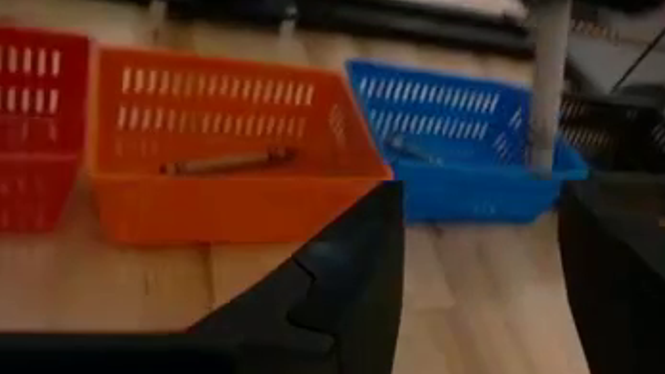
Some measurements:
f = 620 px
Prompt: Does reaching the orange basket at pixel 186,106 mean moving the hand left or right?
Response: left

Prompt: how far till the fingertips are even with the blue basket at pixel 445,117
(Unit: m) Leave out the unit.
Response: 0.355

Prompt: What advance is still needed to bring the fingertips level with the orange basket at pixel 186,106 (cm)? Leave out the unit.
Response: 26.1

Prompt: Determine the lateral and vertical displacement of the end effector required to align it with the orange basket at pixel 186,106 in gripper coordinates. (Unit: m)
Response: 0.156 left, 0.084 down

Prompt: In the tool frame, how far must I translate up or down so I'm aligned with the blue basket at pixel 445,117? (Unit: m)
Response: 0.130 down

